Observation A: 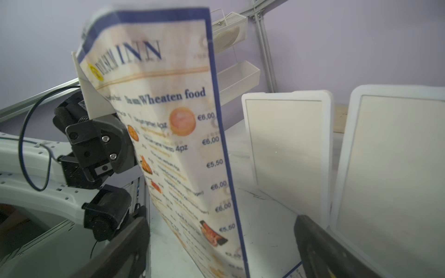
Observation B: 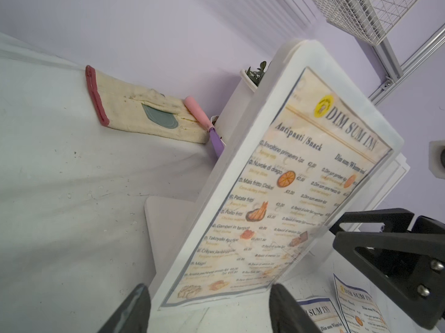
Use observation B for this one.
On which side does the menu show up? Right.
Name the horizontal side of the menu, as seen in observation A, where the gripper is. Right.
